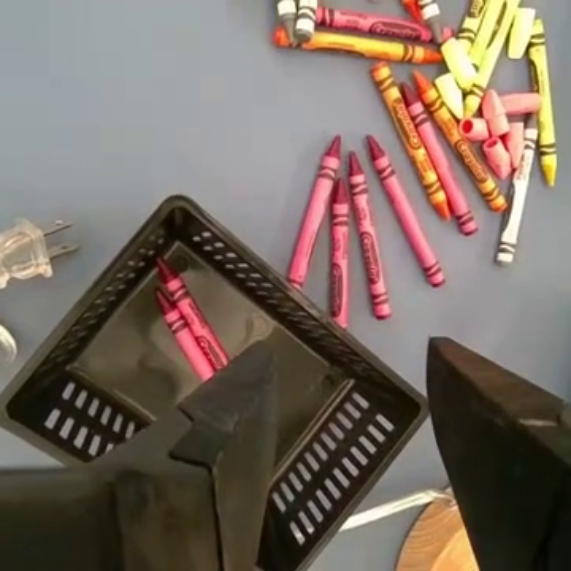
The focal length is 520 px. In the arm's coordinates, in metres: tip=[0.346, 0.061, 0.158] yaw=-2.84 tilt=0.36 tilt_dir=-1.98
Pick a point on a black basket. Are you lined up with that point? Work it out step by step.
Black basket: pixel (103, 378)
Where the gripper would land: (246, 295)
Offset right in the picture ≈ -0.070 m
Offset up in the picture ≈ -0.040 m
Picture right, in the arm's axes = (cos(yaw), sin(yaw)) = (cos(-2.84), sin(-2.84)) = (-0.955, -0.297)
Picture up, in the arm's axes = (-sin(yaw), cos(yaw)) = (0.297, -0.955)
Move = offset right × picture right + offset up × picture up = -0.070 × (-0.955, -0.297) + (-0.040) × (0.297, -0.955) = (0.055, 0.059) m
Target = tip + move = (0.346, 0.061) + (0.055, 0.059) = (0.401, 0.120) m
Distance to move = √(0.055² + 0.059²) = 0.081 m
Lined up (within 0.02 m)? 0.081 ≥ 0.02, so no
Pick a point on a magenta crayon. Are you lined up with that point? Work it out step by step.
Magenta crayon: pixel (383, 160)
Where the gripper would land: (246, 295)
Offset right in the picture ≈ 0.072 m
Offset up in the picture ≈ 0.070 m
Picture right, in the arm's axes = (cos(yaw), sin(yaw)) = (cos(-2.84), sin(-2.84)) = (-0.955, -0.297)
Picture up, in the arm's axes = (-sin(yaw), cos(yaw)) = (0.297, -0.955)
Move = offset right × picture right + offset up × picture up = 0.072 × (-0.955, -0.297) + 0.070 × (0.297, -0.955) = (-0.048, -0.088) m
Target = tip + move = (0.346, 0.061) + (-0.048, -0.088) = (0.298, -0.027) m
Distance to move = √((-0.048)² + (-0.088)²) = 0.100 m
Lined up (within 0.02 m)? 0.100 ≥ 0.02, so no
